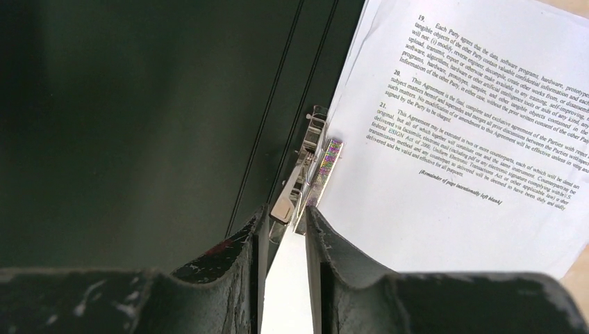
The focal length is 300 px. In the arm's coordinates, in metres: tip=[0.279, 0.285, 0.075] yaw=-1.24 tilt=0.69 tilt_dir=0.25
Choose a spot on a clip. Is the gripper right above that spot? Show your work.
Clip: at (312, 163)
Where the gripper would land: (282, 184)
Offset right in the picture ≈ 0.021 m
Offset up in the picture ≈ 0.014 m
Picture right, in the arm's axes = (cos(yaw), sin(yaw)) = (cos(-1.24), sin(-1.24)) = (0.325, -0.946)
Picture up, in the arm's axes = (-sin(yaw), cos(yaw)) = (0.946, 0.325)
Move = offset right * picture right + offset up * picture up = 0.021 * (0.325, -0.946) + 0.014 * (0.946, 0.325) = (0.020, -0.015) m
Goal = tip + move = (0.279, 0.285) + (0.020, -0.015) = (0.299, 0.270) m
Distance to move = sqrt(0.020^2 + (-0.015)^2) = 0.025 m
Lined up (within 0.02 m)? 0.025 >= 0.02, so no
